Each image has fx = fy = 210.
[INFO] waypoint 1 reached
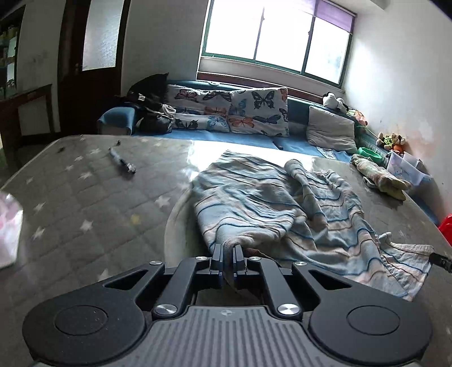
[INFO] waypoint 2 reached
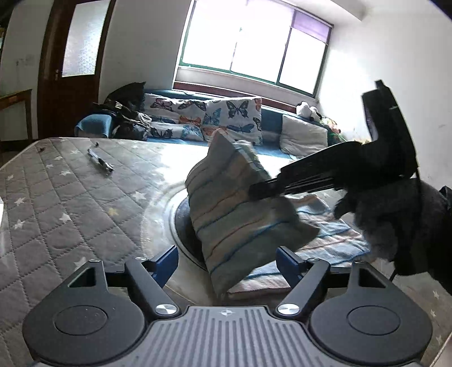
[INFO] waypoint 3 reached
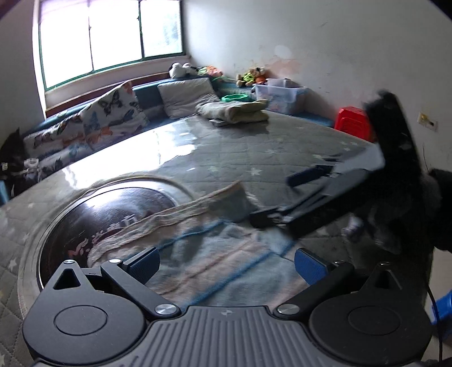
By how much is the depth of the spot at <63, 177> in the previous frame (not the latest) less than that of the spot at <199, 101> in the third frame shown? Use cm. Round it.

160 cm

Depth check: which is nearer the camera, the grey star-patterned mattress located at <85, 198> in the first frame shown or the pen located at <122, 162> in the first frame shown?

The grey star-patterned mattress

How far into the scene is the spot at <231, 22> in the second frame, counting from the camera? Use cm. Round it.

208 cm

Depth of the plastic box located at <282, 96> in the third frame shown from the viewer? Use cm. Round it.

159 cm

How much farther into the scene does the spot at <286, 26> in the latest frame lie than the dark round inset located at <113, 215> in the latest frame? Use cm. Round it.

114 cm

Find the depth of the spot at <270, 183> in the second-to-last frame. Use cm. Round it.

21 cm

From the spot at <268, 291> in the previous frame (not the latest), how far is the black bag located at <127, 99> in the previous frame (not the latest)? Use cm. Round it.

190 cm

